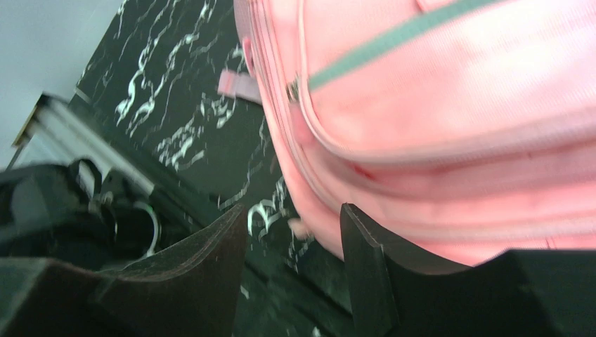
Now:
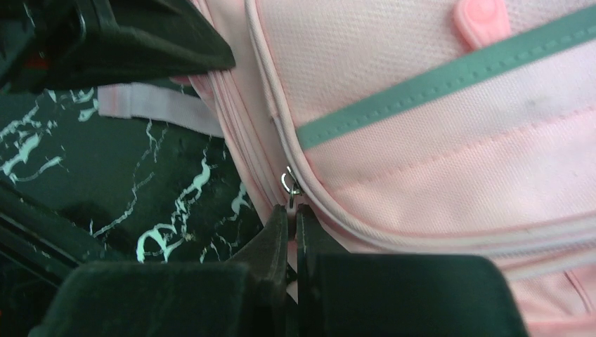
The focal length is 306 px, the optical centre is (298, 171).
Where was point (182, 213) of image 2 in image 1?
[280, 192]
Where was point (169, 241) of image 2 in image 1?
[270, 214]
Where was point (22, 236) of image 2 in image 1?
[178, 206]
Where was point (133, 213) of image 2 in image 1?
[246, 192]
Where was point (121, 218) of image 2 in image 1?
[238, 195]
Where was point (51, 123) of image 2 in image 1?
[200, 128]
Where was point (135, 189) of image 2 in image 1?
[249, 174]
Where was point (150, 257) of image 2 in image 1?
[255, 227]
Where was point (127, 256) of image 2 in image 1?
[240, 224]
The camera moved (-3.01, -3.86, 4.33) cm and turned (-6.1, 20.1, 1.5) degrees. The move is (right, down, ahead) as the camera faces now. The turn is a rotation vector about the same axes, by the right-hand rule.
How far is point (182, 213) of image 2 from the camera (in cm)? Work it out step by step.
Match in image 1: (280, 192)
Lens distortion: small
With the camera's turn undone = (280, 192) rotated by (6.1, -20.1, -1.5) degrees = (165, 161)
Parallax in y = 161 − 213 = -52 px
Pixels from centre = 161 − 171 = -10 px
Depth = (focal length × move down − pixels from centre × move ahead) ÷ parallax = (306 × (-3.86) − (-10) × 4.33) ÷ (-52) = (-1181.16 − (-43.3)) ÷ (-52) = -1137.86 ÷ (-52) = 21.9 cm
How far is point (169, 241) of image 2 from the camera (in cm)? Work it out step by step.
Match in image 1: (270, 214)
Lens distortion: small
With the camera's turn undone = (270, 214) rotated by (6.1, -20.1, -1.5) degrees = (155, 186)
Parallax in y = 186 − 241 = -55 px
Pixels from centre = 186 − 171 = 15 px
Depth = (focal length × move down − pixels from centre × move ahead) ÷ parallax = (306 × (-3.86) − 15 × 4.33) ÷ (-55) = (-1181.16 − 64.95) ÷ (-55) = -1246.11 ÷ (-55) = 22.7 cm
